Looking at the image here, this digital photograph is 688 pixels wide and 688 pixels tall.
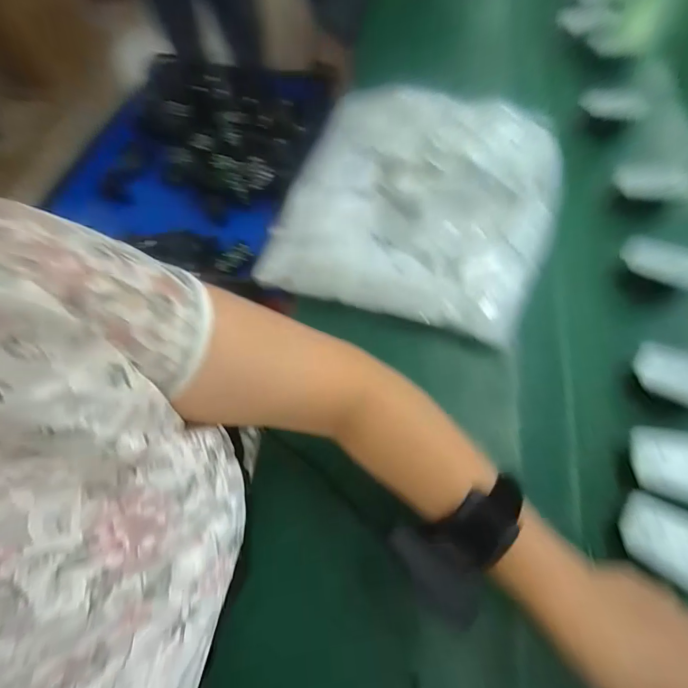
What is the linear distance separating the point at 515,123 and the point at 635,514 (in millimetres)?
410

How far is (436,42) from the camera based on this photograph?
1.19m

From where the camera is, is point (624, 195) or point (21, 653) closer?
point (21, 653)

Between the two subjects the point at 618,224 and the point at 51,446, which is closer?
the point at 51,446

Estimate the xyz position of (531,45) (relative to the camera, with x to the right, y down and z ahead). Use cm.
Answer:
(56.0, -89.3, 109.2)

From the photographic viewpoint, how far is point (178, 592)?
186 millimetres

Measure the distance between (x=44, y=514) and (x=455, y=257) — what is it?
38.2 cm

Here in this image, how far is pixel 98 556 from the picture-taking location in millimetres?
152

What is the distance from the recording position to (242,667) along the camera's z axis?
32.0 centimetres

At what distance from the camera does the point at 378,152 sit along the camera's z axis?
0.44m

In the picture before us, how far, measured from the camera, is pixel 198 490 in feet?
0.60

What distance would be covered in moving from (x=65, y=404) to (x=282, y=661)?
1.075ft

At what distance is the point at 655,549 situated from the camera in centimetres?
28.2

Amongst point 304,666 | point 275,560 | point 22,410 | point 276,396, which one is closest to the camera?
point 22,410

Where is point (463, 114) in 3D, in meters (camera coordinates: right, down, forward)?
(0.135, -0.261, 0.415)

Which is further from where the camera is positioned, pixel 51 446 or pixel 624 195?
pixel 624 195

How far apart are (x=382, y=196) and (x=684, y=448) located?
37.9cm

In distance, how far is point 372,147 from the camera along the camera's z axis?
1.462 ft

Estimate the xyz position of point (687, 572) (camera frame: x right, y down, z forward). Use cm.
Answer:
(25.0, 16.6, 26.6)

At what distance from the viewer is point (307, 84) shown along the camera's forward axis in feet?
2.67

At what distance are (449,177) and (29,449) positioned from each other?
0.44 m

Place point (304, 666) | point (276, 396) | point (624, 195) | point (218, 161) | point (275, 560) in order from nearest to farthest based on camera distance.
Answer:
point (276, 396), point (304, 666), point (275, 560), point (624, 195), point (218, 161)

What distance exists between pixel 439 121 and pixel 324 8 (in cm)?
113.0
